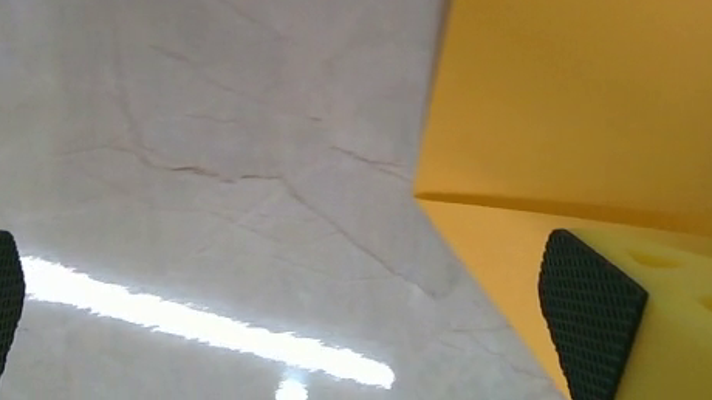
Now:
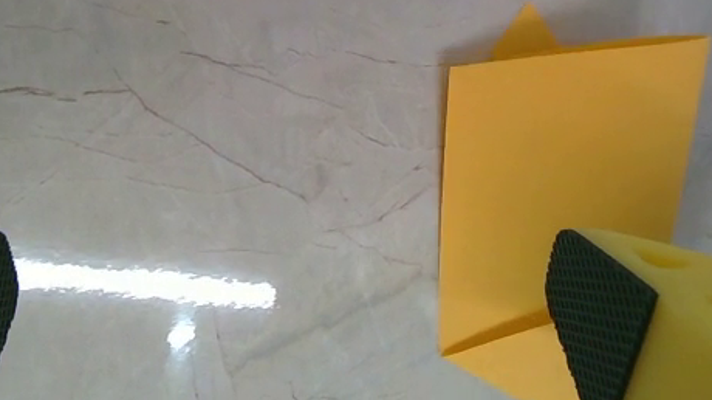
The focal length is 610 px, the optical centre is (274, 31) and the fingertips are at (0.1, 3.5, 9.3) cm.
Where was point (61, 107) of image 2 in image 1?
[222, 187]
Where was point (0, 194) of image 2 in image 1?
[166, 258]
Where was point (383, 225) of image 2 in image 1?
[512, 332]
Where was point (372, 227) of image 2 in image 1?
[502, 333]
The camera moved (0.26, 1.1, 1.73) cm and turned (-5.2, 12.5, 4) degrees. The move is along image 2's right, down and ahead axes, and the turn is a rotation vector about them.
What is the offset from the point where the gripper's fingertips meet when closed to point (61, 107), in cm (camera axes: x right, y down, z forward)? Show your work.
In image 1: (222, 187)
Lens distortion: small
Without the rotation = (222, 187) rotated by (5.2, -12.5, -4) degrees = (95, 142)
Parallax in y = 142 - 107 = 35 px
Pixels from centre = 142 - 31 = 111 px
Depth = (focal length * move down - pixels from centre * move ahead) / parallax = (610 * 1.1 - 111 * 1.73) / 35 = (671 - 192.03) / 35 = 478.97 / 35 = 13.7 cm
Right of the camera = (x - centre x) * depth / focal length = (61 - 274) * 13.7 / 610 = -4.8 cm
Down from the camera = (y - centre y) * depth / focal length = (107 - 31) * 13.7 / 610 = 1.7 cm
Offset = (right, down, depth) - fingertips = (-4.8, 1.7, 13.7) - (0.1, 3.5, 9.3) = (-4.9, -1.8, 4.4) cm
Is that point where the fingertips would close? no
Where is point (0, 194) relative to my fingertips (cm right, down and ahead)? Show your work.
In image 1: (166, 258)
Lens distortion: small
Without the rotation = (166, 258) rotated by (5.2, -12.5, -4) degrees = (42, 220)
Parallax in x = 42 - 0 = 42 px
Pixels from centre = 42 - 274 = -232 px
Depth = (focal length * move right - pixels from centre * move ahead) / parallax = (610 * 0.26 - (-232) * 1.73) / 42 = (158.6 - (-401.36)) / 42 = 559.96 / 42 = 13.3 cm
Right of the camera = (x - centre x) * depth / focal length = (0 - 274) * 13.3 / 610 = -6.0 cm
Down from the camera = (y - centre y) * depth / focal length = (194 - 31) * 13.3 / 610 = 3.6 cm
Offset = (right, down, depth) - fingertips = (-6.0, 3.6, 13.3) - (0.1, 3.5, 9.3) = (-6.1, 0.1, 4.0) cm
Is that point where the fingertips would close? no
